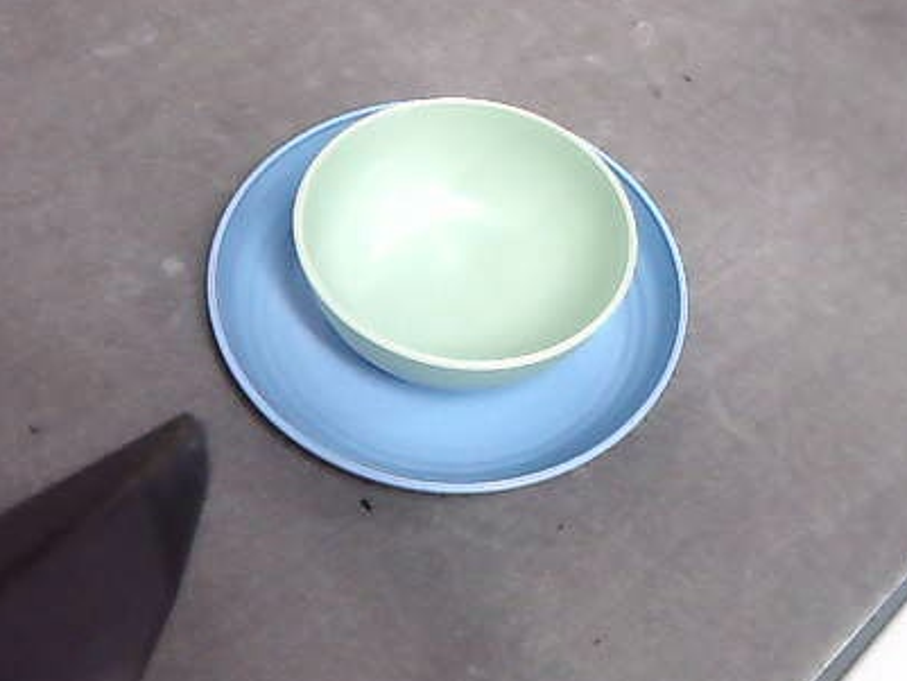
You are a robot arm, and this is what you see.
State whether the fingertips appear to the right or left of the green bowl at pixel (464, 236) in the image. right
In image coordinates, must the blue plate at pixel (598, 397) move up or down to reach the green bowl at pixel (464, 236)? up
